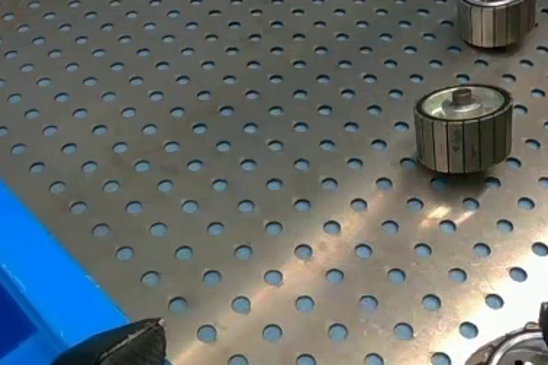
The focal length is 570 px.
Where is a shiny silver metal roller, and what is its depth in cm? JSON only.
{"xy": [463, 120], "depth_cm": 22.1}
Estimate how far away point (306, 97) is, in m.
0.265
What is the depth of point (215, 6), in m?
0.309
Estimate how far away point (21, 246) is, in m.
0.120
